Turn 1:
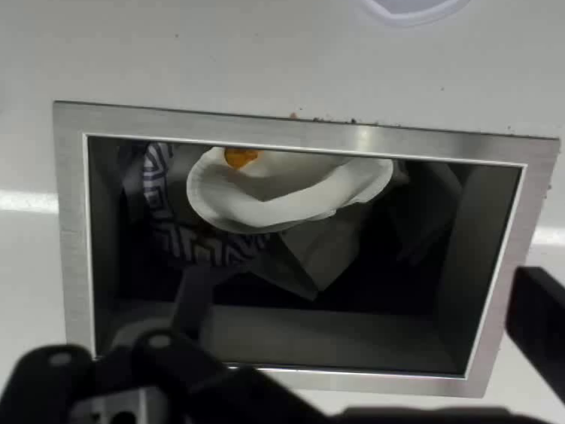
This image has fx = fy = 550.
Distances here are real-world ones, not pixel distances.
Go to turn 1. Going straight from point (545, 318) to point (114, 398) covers 0.107 metres.
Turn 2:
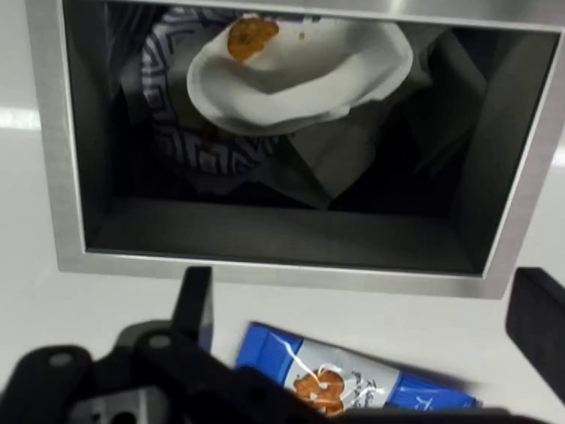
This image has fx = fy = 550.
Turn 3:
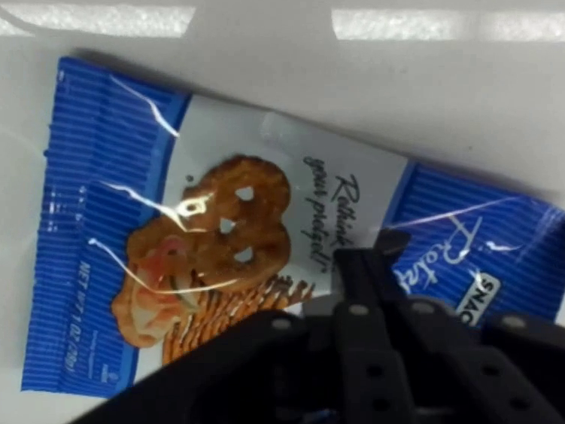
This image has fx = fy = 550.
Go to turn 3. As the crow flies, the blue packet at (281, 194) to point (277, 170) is 0.008 metres.
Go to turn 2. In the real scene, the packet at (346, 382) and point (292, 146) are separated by 0.225 metres, point to point.
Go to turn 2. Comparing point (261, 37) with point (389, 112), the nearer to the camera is point (261, 37).
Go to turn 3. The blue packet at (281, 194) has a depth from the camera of 0.178 metres.
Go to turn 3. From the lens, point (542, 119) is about 0.186 metres away.
